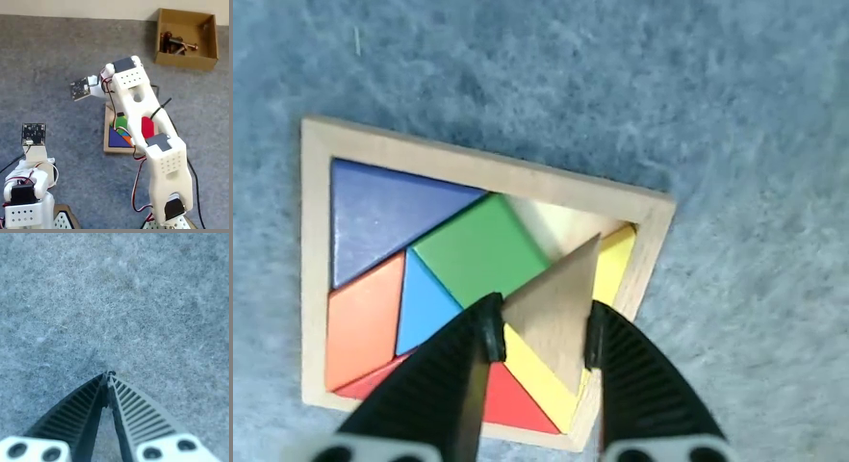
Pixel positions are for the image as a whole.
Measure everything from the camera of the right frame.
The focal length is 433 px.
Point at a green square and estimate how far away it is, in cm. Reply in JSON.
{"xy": [478, 251], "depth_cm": 14.7}
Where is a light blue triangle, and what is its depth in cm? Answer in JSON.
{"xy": [424, 302], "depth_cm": 15.6}
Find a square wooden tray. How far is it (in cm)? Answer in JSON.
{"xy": [315, 240], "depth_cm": 14.8}
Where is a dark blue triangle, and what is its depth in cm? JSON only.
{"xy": [376, 216], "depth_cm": 14.3}
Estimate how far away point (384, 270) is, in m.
0.151
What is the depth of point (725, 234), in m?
0.155
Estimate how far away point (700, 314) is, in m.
0.170
